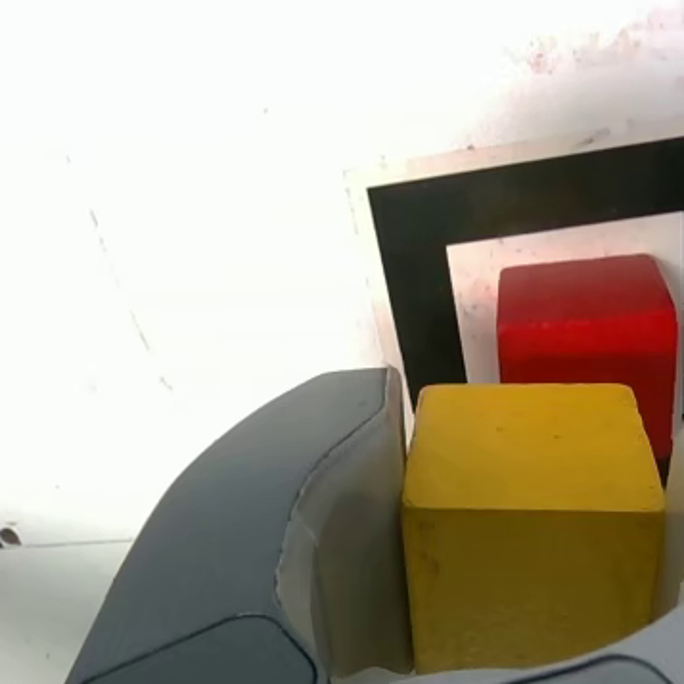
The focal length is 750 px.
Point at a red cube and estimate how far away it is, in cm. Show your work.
Position in the image: (585, 320)
Endpoints: (499, 357), (675, 357)
Size in pixels = 675 - 499 = 176 px
Physical size: about 3.7 cm
Distance = focal length * physical size / size in pixels = 750 * 3.7 / 176 = 15.8 cm
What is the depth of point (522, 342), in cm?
16.1
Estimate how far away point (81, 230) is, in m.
0.211
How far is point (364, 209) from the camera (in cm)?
19.8
